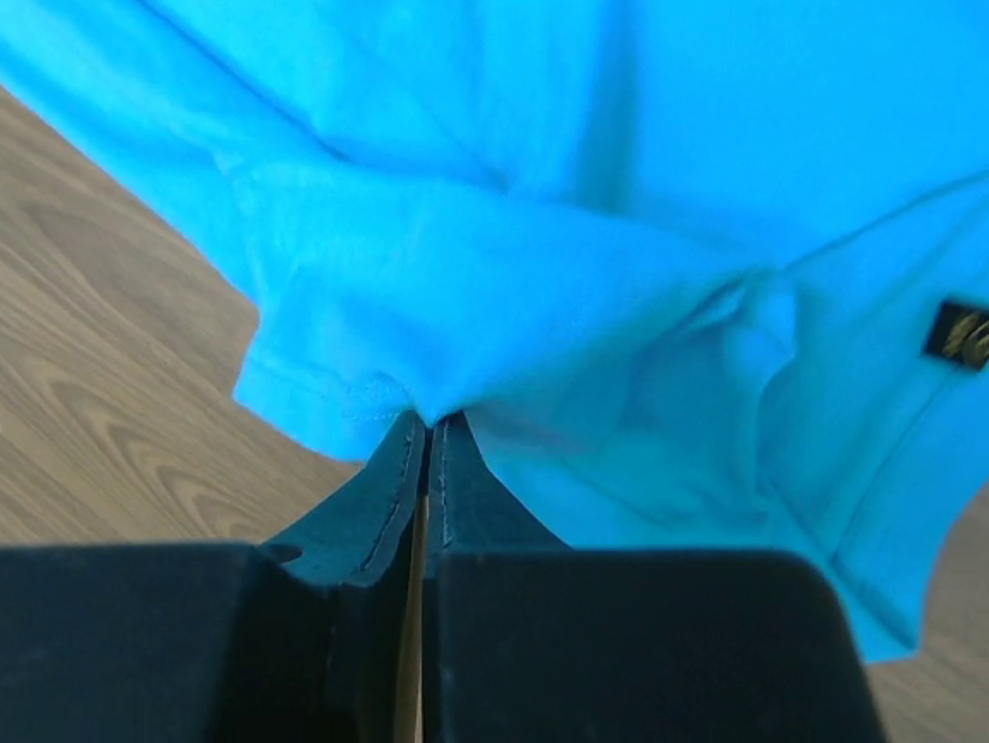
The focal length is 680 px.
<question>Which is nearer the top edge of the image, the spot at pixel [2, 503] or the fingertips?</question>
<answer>The fingertips.</answer>
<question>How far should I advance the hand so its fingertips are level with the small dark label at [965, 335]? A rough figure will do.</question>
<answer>2 cm.</answer>
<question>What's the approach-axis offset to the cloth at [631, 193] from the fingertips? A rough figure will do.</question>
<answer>7 cm.</answer>
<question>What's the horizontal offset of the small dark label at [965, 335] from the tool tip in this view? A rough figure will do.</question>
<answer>Right 13 cm.</answer>
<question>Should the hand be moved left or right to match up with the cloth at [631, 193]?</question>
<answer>Right.</answer>
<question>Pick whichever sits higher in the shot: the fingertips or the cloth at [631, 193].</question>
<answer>The cloth at [631, 193].</answer>
